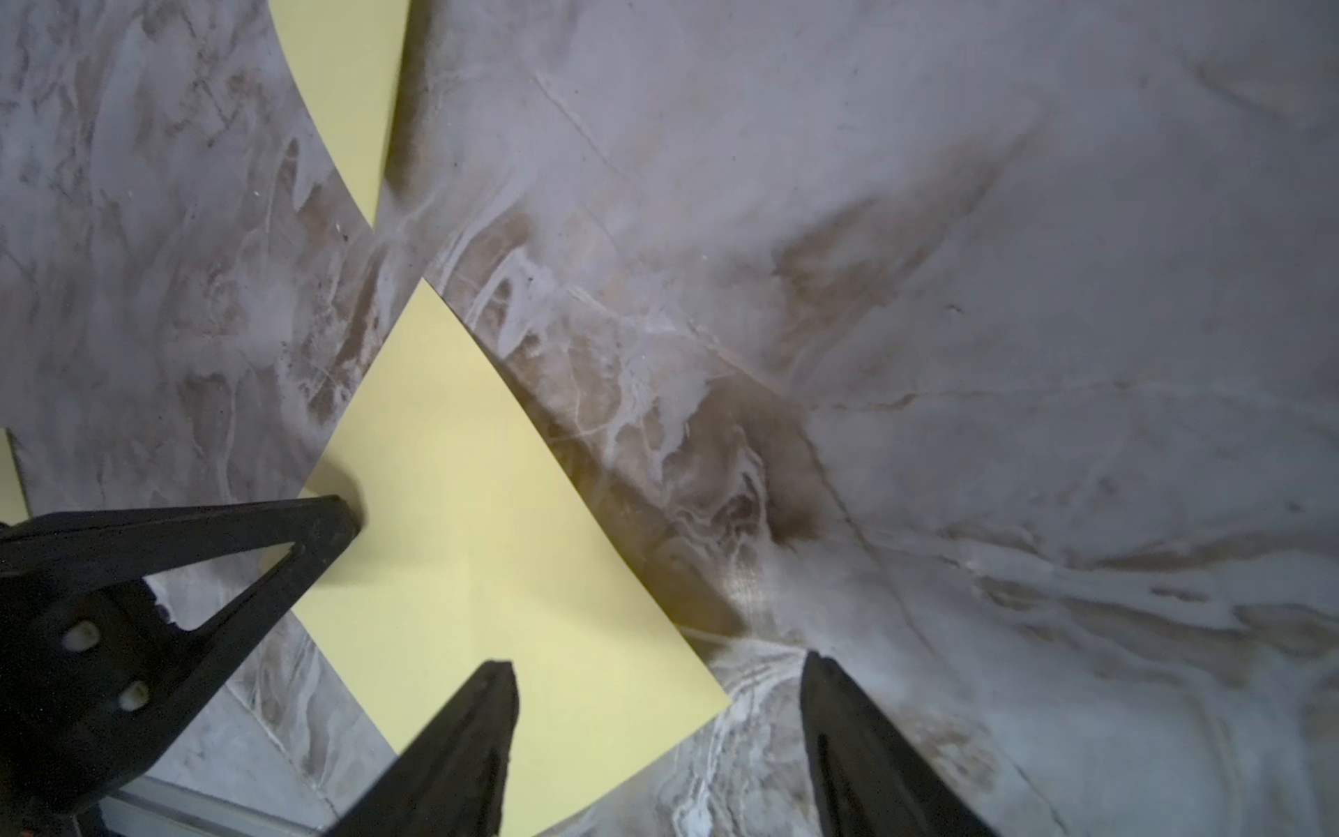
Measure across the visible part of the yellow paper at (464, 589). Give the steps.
True span ~ 15.0 cm
Opposite edges: (342, 416), (607, 790)
Span in the image = sqrt((607 - 342)**2 + (790 - 416)**2) = 458 px
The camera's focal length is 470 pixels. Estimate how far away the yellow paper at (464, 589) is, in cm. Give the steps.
Distance from the camera = focal length * true span / span in the image = 470 * 15.0 / 458 = 15.4 cm
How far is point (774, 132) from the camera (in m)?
0.110
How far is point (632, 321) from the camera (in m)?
0.128
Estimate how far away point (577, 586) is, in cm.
14.5
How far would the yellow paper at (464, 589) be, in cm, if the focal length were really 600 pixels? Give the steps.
Distance from the camera = focal length * true span / span in the image = 600 * 15.0 / 458 = 19.7 cm
